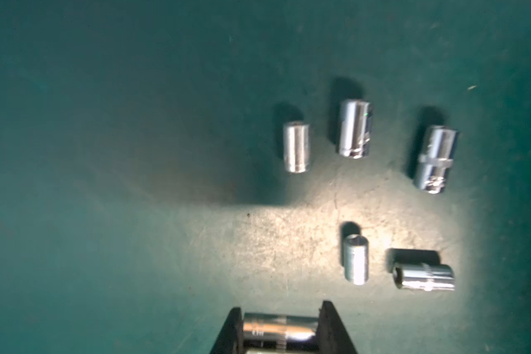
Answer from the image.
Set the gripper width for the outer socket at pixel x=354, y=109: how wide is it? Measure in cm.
1.2cm
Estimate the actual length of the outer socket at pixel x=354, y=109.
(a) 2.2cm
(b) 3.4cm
a
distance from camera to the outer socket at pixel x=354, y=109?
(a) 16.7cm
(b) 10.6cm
b
